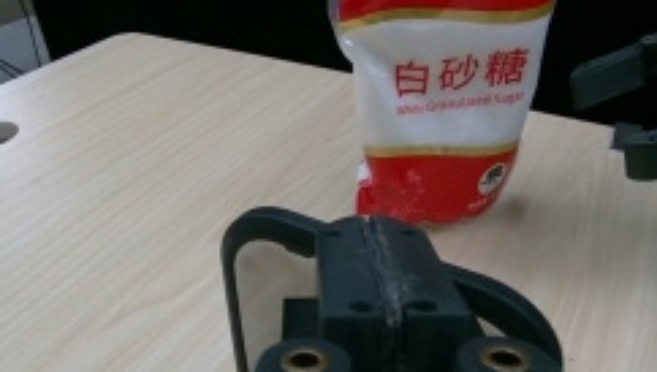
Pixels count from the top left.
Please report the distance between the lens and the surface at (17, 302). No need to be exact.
Approx. 13 inches.

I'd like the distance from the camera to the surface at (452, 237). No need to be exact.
Approx. 15 inches.

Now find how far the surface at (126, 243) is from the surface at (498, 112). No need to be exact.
Approx. 9 inches.

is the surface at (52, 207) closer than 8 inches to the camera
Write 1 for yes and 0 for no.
0

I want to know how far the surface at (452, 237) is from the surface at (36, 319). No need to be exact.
Approx. 10 inches.

